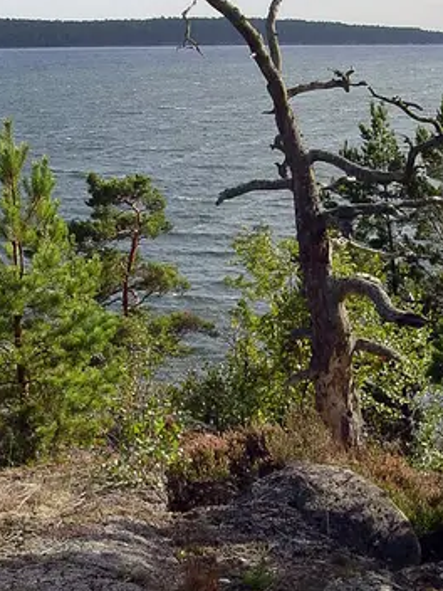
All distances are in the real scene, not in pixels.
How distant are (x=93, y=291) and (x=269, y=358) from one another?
4.61 m

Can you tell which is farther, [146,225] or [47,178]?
[146,225]

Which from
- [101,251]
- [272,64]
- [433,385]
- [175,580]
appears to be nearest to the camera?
[175,580]

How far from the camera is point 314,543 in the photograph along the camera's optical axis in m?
8.81

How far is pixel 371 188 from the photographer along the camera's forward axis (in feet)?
92.1

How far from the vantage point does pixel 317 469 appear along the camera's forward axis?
978 centimetres

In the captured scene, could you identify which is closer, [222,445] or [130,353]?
[222,445]

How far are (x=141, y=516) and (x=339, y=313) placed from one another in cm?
558

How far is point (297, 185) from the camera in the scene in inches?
551

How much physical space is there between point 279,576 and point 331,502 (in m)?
1.27

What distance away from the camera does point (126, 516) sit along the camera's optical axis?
931cm

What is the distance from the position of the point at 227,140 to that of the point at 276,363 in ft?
198

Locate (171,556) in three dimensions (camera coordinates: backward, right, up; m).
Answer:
(-8.41, -0.40, -2.09)

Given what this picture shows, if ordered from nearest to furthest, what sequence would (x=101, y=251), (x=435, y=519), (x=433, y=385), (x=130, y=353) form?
(x=435, y=519)
(x=433, y=385)
(x=130, y=353)
(x=101, y=251)

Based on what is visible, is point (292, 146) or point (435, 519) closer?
point (435, 519)

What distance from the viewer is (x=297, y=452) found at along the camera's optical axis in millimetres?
10647

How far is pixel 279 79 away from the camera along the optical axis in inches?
549

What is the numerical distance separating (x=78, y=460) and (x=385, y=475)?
12.0 feet

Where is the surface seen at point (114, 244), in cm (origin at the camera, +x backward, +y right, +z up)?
(-4135, -429, 207)

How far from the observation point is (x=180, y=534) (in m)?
8.93

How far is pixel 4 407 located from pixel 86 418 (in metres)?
1.25

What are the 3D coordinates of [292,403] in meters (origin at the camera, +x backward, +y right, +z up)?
(-17.56, 1.21, -1.83)

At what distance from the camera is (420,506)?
9917 mm
